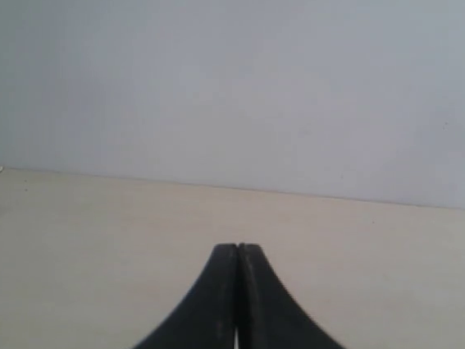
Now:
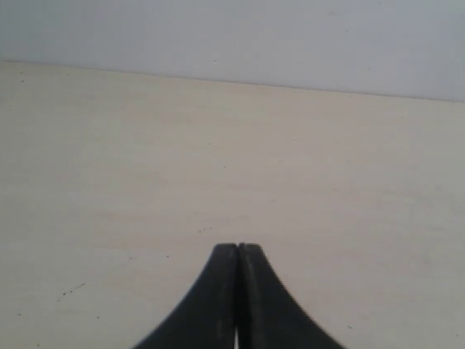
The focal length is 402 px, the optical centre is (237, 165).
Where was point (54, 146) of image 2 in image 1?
[53, 259]
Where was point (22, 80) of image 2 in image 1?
[26, 190]
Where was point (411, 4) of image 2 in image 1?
[373, 126]
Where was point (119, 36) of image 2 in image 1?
[118, 149]
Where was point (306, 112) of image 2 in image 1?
[286, 218]
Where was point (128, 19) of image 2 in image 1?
[127, 135]
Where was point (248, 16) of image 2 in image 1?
[234, 134]
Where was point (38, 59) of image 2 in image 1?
[43, 168]
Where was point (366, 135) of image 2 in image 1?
[340, 242]
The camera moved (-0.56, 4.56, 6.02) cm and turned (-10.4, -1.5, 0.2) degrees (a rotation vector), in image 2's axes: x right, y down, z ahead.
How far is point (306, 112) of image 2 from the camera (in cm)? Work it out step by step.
In image 1: (286, 218)
Lens distortion: small
Corrected for the turn = (286, 218) rotated by (10.4, 1.5, -0.2) degrees = (296, 145)
Shift in y = 145 - 112 = 33 px
Pixels from centre = 145 - 165 = -20 px
Depth = (focal length × move down - pixels from centre × move ahead) / shift = (402 × 4.56 - (-20) × 6.02) / 33 = (1833.12 - (-120.4)) / 33 = 1953.52 / 33 = 59.2 cm
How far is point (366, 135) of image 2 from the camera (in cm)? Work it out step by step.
In image 1: (340, 242)
Lens distortion: small
Corrected for the turn = (340, 242) rotated by (10.4, 1.5, -0.2) degrees = (350, 168)
Shift in y = 168 - 135 = 33 px
Pixels from centre = 168 - 165 = 3 px
Depth = (focal length × move down - pixels from centre × move ahead) / shift = (402 × 4.56 - 3 × 6.02) / 33 = (1833.12 - 18.06) / 33 = 1815.06 / 33 = 55.0 cm
